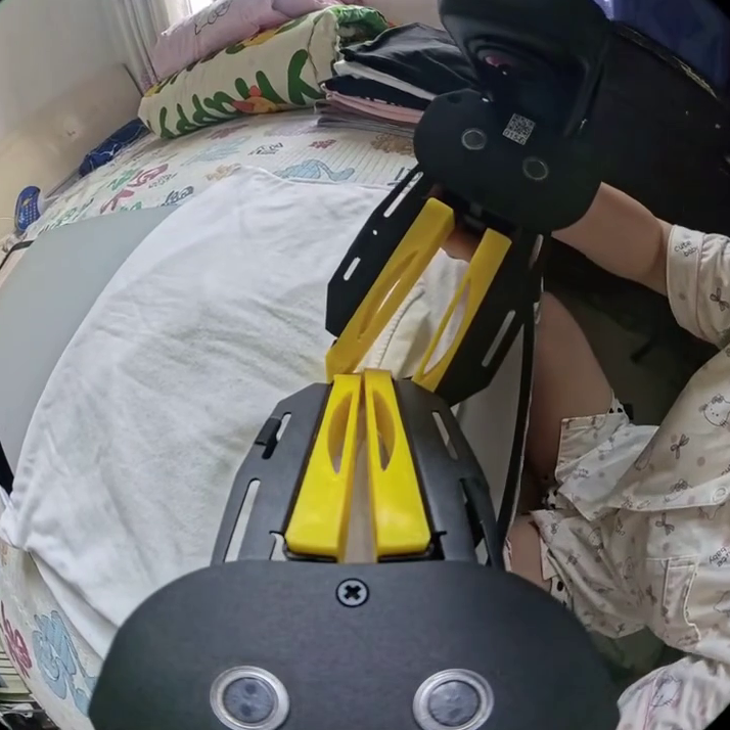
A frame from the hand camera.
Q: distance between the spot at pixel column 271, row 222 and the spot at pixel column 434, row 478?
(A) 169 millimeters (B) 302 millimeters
B
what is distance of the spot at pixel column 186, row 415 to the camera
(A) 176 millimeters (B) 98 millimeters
A
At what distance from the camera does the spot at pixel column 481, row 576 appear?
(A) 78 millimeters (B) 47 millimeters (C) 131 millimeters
B
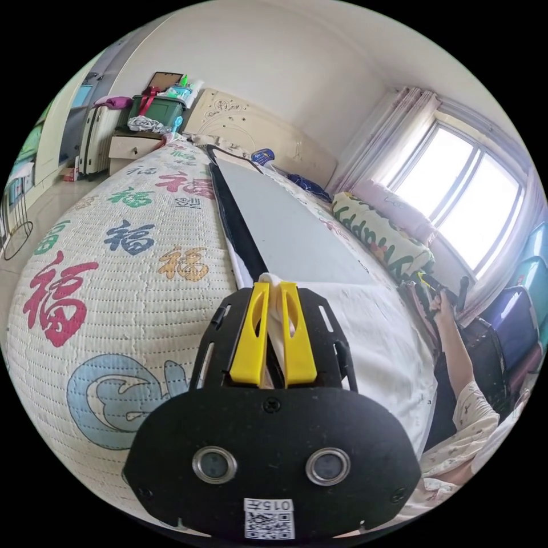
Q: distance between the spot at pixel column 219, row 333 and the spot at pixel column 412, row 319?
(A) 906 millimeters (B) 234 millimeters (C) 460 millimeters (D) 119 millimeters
A
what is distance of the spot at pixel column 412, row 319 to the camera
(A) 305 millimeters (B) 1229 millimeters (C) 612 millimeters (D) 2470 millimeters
C
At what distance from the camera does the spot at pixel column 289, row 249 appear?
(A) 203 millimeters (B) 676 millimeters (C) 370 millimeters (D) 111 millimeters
C
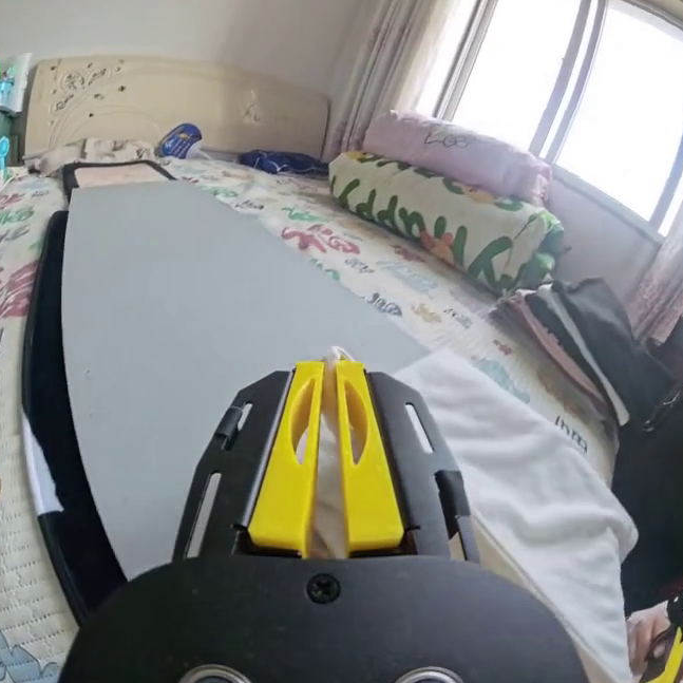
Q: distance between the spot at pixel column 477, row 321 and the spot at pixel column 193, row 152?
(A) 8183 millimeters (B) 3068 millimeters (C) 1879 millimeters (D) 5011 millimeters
C
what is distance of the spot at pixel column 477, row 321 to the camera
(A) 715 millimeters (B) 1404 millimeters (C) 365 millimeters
A
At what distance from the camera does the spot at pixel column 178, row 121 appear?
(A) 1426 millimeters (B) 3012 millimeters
A
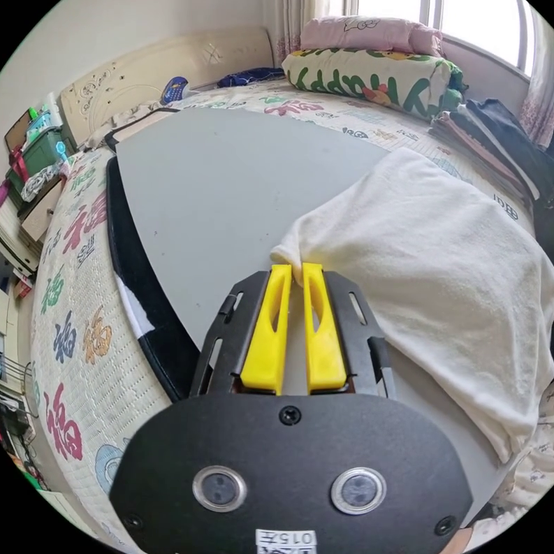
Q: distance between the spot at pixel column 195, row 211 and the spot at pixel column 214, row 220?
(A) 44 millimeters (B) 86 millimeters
A
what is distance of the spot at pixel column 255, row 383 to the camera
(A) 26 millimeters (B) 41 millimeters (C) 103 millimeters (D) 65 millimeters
D
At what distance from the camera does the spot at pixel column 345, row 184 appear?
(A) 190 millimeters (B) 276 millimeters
B
